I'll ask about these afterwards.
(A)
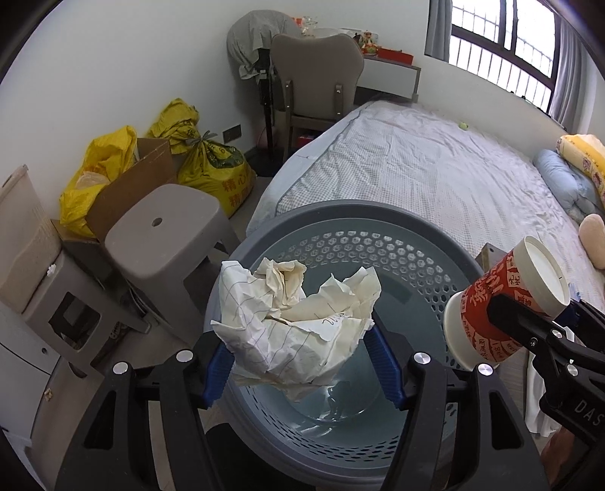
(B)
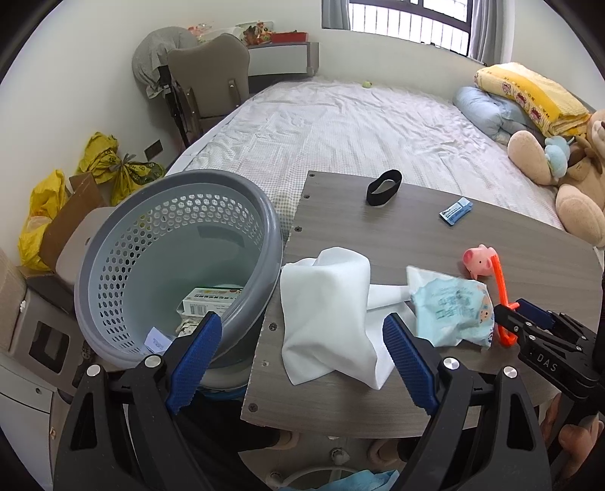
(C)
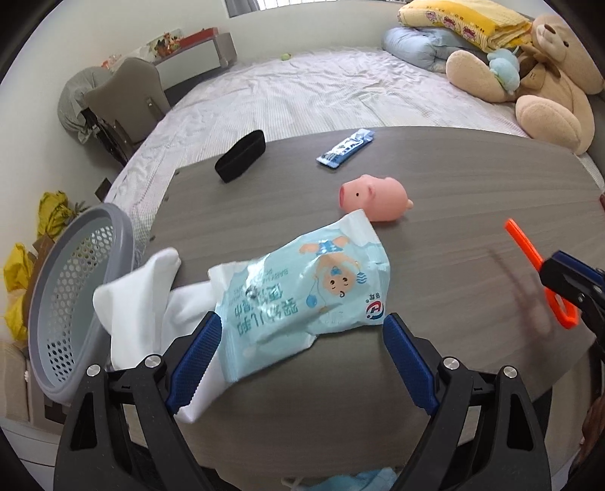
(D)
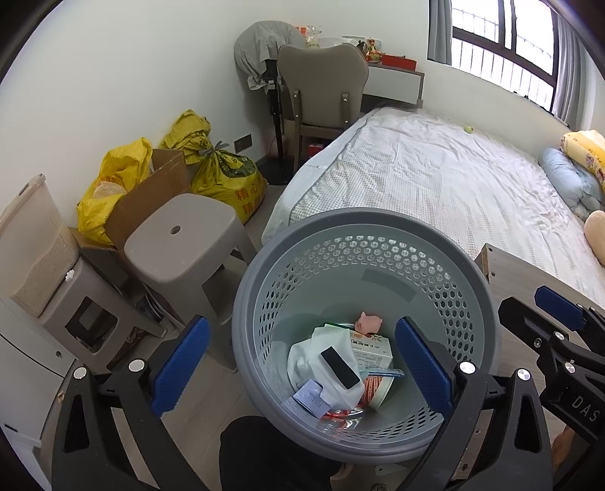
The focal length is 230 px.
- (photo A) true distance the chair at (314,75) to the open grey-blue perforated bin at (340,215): 40 in.
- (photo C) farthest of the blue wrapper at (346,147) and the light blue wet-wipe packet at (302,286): The blue wrapper.
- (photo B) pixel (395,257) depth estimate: 9 in.
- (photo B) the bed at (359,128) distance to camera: 25 in.
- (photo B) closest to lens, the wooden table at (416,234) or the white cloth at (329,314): The white cloth.
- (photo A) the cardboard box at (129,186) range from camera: 22 in.
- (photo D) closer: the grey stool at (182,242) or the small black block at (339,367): The small black block.
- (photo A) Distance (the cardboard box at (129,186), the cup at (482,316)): 32 in.
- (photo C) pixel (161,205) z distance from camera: 9 in.
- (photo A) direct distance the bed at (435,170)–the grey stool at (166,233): 28 in.
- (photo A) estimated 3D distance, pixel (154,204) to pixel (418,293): 25 in.
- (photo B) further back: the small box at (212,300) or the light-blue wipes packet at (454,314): The small box.
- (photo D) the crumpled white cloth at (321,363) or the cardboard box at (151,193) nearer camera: The crumpled white cloth.
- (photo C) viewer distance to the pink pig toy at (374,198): 6 in.
